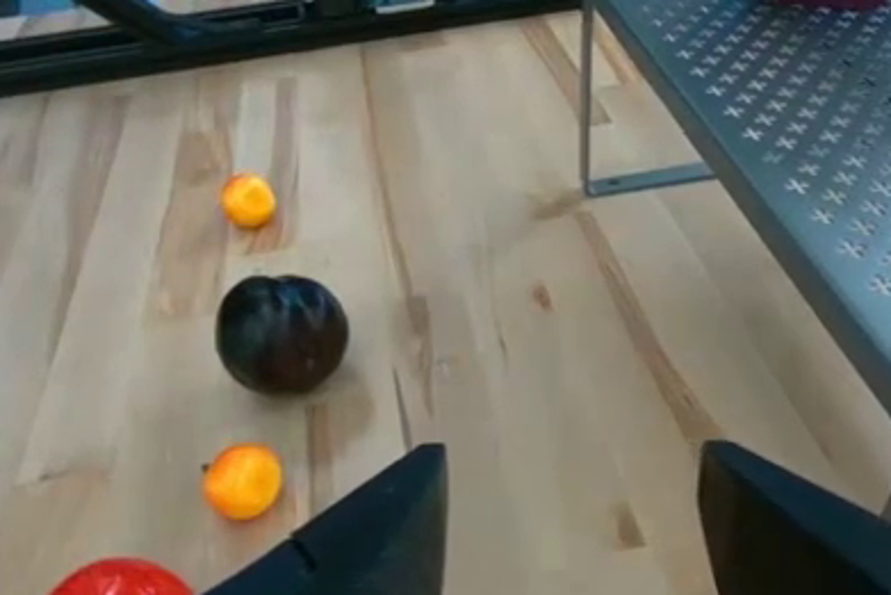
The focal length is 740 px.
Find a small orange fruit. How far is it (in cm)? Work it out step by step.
Location: (242, 475)
Edges: (206, 482), (281, 482)
Apparent span = 281 - 206 = 75 px
Actual span: about 3.0 cm
Depth = focal length * actual span / apparent span = 740 * 3.0 / 75 = 29.6 cm
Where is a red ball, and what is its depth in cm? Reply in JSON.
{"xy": [121, 591], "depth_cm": 24.8}
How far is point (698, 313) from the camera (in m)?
0.389
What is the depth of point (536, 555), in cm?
29.7
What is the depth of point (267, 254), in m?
0.447
